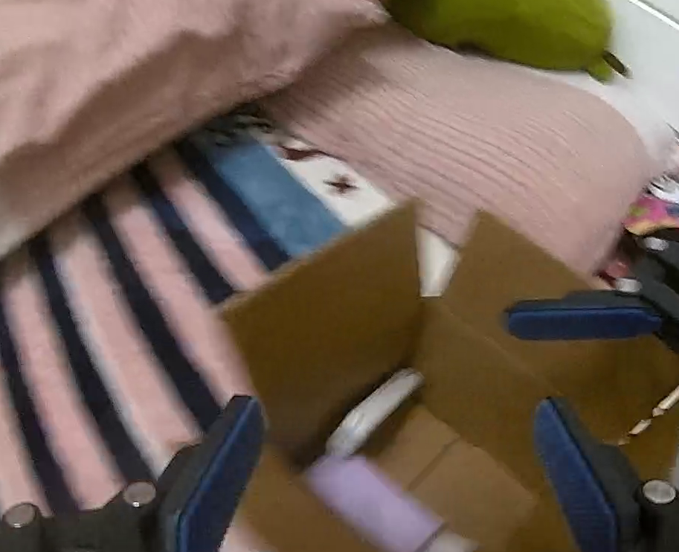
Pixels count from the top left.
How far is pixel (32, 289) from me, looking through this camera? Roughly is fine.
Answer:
37 centimeters.
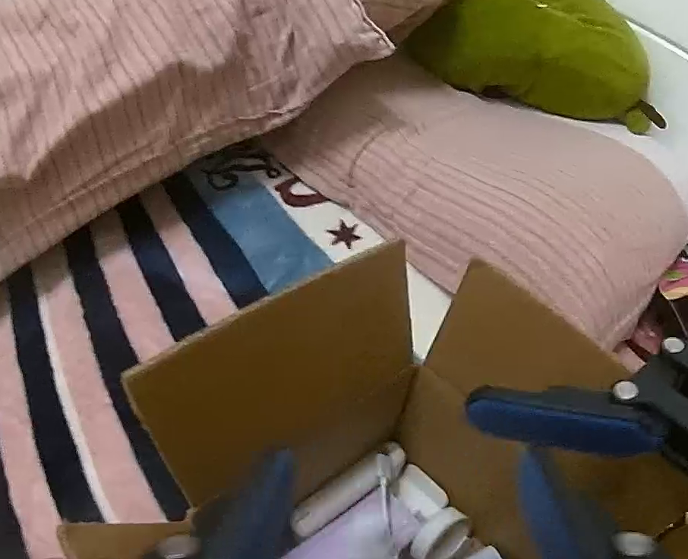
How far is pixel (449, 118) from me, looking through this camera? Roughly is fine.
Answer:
51 centimeters.
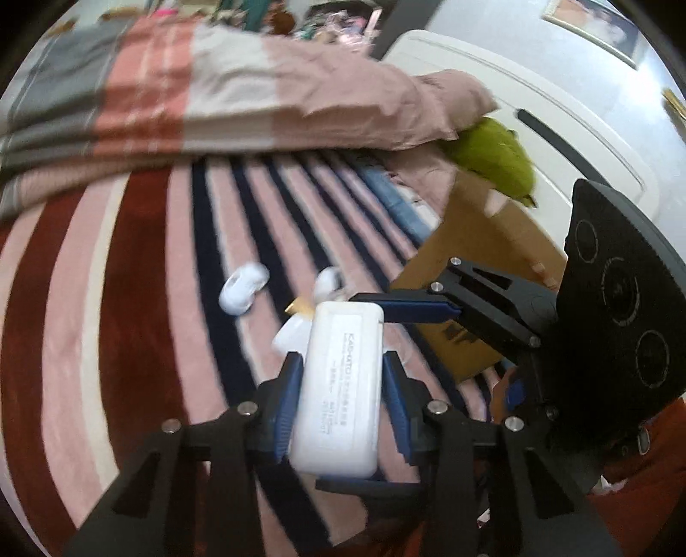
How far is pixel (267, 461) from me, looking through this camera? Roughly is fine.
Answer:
7 centimeters.
